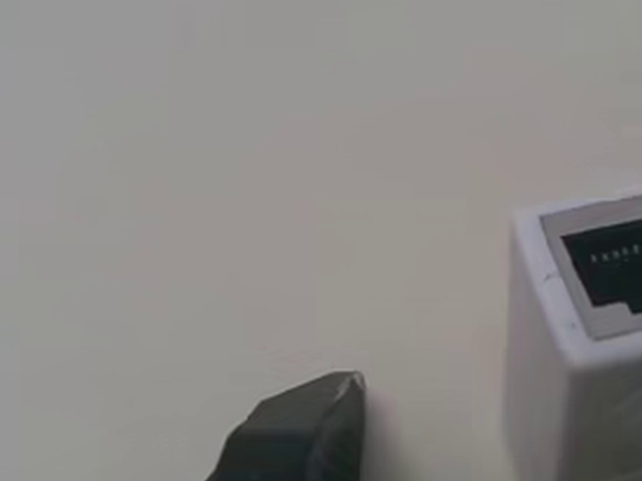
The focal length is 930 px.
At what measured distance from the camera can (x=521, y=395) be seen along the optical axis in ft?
0.279

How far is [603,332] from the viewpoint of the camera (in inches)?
2.82

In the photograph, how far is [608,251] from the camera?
7.6 cm

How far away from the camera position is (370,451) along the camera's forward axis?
0.101m

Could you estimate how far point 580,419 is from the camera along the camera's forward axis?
75mm

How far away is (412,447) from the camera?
10.1 centimetres
